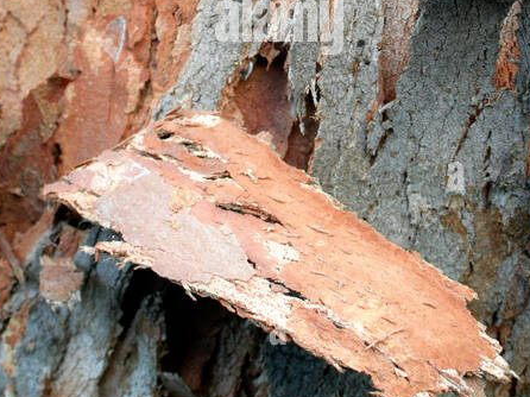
The estimated depth of the large hanging bark flake near 285,259 from the camera is 51.8 cm.
